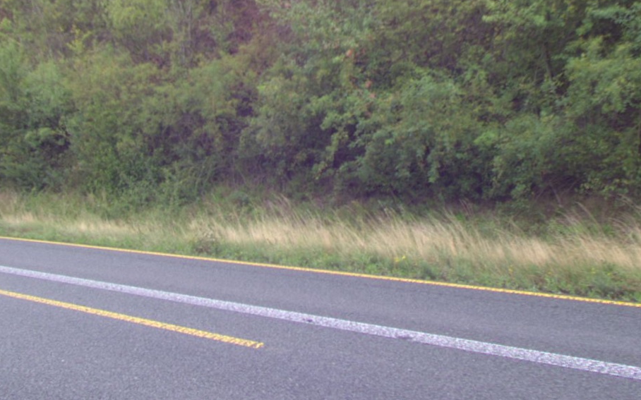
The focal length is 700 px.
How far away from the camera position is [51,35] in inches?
1093

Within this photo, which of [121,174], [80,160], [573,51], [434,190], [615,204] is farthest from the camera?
[80,160]

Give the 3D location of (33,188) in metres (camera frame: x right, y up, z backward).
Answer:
(-9.10, 0.33, -21.51)

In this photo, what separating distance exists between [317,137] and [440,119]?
4.19 metres

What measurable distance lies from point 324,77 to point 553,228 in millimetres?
6659

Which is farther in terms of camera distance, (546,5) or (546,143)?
(546,5)

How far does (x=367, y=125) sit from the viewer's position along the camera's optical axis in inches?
613

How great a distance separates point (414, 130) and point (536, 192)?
222 centimetres

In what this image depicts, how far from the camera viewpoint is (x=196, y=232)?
1354 centimetres

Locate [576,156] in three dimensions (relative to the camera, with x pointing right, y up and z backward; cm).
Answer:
(416, 70, -1206)

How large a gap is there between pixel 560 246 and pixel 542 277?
1.83m

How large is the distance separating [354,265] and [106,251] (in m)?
4.77

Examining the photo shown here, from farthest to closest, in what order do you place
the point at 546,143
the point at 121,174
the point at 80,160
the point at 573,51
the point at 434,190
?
the point at 80,160, the point at 121,174, the point at 434,190, the point at 573,51, the point at 546,143

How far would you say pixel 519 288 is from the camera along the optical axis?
348 inches

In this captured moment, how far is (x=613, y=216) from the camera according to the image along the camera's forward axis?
11719 mm

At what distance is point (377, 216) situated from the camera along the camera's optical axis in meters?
14.1

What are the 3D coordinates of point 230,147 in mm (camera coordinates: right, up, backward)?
(-2286, 1285, -17612)

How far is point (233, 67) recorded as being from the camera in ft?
55.8

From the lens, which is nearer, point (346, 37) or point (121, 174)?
point (346, 37)

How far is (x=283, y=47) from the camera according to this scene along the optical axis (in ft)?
53.7

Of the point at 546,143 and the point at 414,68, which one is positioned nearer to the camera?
the point at 546,143

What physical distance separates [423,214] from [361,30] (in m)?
4.13

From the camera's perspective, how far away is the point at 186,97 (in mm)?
16218
